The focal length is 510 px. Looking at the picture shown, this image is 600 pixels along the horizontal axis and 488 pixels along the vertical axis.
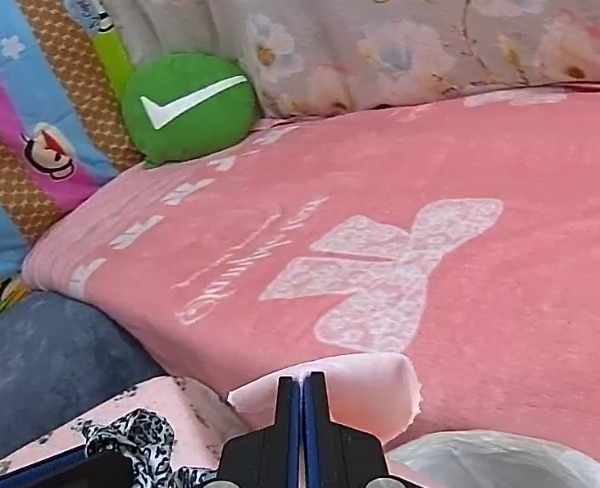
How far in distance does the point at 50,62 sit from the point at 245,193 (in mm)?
655

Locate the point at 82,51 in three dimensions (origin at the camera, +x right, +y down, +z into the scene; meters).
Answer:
(-0.554, -0.499, 1.153)

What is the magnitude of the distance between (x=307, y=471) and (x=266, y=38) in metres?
1.145

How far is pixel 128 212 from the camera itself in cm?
107.4

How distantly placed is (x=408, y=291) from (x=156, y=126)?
95.1cm

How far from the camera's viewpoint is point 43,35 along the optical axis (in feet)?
3.471

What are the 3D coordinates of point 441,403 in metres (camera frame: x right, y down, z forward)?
(0.111, 0.123, 0.373)

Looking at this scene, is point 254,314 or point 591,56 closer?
point 254,314

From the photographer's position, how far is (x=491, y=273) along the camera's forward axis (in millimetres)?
477

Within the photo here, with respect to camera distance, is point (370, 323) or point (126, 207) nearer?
point (370, 323)

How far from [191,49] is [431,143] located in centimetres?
79.4

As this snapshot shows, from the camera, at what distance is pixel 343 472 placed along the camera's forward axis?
0.286ft

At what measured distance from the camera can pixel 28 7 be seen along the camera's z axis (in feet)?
3.321

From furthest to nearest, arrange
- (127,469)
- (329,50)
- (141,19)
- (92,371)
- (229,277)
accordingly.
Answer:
(141,19)
(329,50)
(92,371)
(229,277)
(127,469)

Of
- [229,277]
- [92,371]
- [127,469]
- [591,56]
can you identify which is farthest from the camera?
[92,371]

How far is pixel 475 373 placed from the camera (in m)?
0.381

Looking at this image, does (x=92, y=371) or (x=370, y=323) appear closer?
(x=370, y=323)

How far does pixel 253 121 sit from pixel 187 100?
182mm

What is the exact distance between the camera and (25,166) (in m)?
1.061

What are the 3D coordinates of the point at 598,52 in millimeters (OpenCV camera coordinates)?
(496, -328, 701)

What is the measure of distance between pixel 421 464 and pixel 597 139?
51.8 centimetres

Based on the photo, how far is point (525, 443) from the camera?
0.313m

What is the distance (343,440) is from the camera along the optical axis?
0.316 ft
